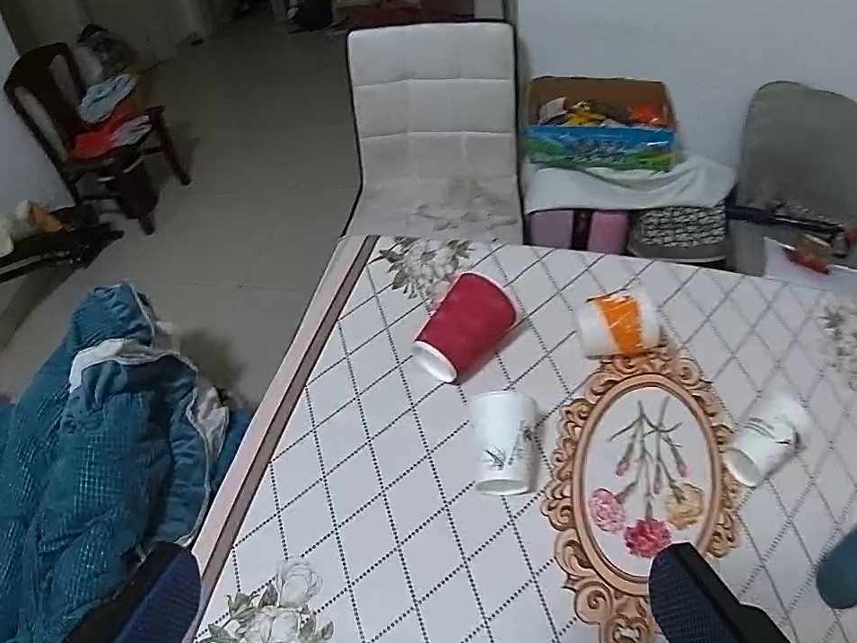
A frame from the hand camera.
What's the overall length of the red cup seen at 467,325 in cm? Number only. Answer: 13.1
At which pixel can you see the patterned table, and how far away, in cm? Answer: 418,584, 50.4cm
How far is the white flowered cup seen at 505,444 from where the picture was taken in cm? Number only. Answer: 51.6
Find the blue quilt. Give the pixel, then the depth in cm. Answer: 59,476, 86.4cm
